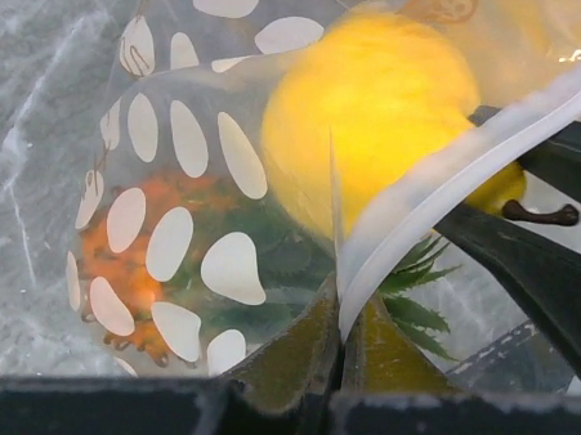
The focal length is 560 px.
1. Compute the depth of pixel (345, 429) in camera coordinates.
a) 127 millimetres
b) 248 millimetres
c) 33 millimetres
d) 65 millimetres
c
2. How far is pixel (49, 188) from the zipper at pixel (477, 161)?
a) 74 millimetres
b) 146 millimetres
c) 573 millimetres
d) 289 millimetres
d
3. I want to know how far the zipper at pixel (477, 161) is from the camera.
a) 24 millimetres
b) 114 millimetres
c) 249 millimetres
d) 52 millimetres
b
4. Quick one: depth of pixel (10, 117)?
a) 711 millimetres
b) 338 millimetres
b
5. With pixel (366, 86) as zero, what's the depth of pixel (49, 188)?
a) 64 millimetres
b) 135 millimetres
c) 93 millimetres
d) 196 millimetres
d
